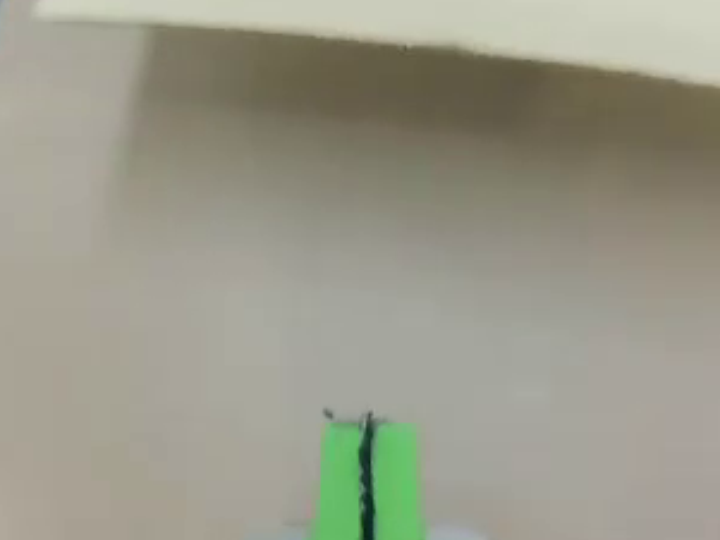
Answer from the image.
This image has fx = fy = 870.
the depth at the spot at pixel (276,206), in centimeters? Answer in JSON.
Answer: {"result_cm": 40.5}
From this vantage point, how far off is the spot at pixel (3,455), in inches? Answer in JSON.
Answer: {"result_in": 14.8}
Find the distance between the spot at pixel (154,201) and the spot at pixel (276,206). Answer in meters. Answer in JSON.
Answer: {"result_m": 0.059}
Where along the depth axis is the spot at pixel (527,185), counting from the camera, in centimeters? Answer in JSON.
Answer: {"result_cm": 40.7}
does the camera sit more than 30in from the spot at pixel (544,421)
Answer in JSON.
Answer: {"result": false}
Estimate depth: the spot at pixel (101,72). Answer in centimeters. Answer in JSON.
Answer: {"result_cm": 42.2}
